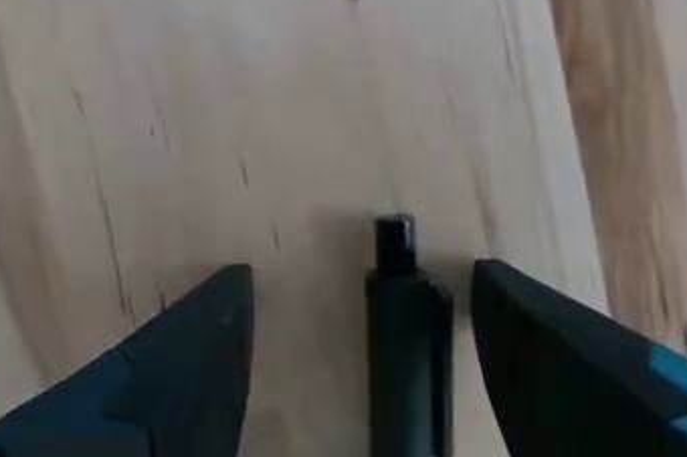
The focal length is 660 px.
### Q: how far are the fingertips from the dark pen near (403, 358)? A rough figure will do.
Around 2 cm, I'd say.

